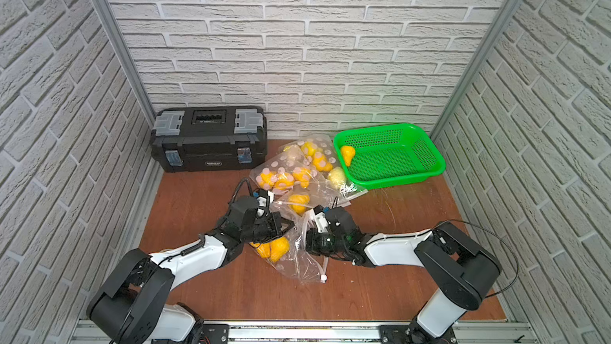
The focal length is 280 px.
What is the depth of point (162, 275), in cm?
45.1
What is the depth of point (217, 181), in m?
1.08
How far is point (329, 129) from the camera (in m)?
1.23
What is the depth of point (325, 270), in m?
0.84
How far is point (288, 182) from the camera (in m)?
1.00
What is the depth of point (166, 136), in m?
1.00
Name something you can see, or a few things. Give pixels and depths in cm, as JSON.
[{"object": "black plastic toolbox", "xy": [210, 138], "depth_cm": 98.4}]
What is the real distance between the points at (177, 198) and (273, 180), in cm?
36.6
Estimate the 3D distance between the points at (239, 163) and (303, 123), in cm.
33.8
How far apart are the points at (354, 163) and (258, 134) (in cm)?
41.1
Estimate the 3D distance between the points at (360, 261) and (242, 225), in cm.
29.8
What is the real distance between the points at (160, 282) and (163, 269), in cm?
2.6
